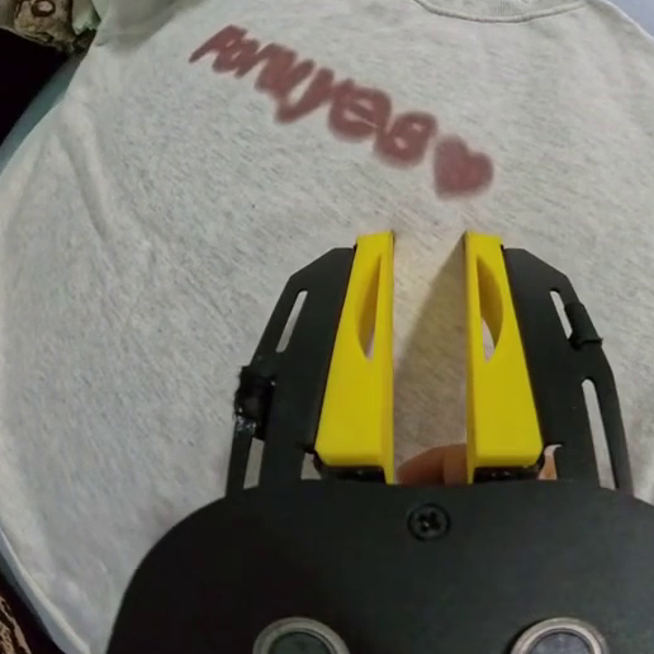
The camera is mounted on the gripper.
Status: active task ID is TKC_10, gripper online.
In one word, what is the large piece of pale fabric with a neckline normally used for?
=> Wearing
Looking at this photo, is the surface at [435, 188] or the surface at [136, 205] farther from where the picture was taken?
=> surface at [136, 205]
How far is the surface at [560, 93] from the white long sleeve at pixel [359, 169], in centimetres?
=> 19.5
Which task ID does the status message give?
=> The status message gives the task ID TKC_10.
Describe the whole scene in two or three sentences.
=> A pale, speckled garment is spread out and fills most of the view, with blurry reddish-brown lettering on it. A black gripper reaches in from the bottom of the photo with its yellow jaws open. Some patterned material shows in the top left corner.
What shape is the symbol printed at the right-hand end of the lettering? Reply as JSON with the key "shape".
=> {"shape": "heart"}
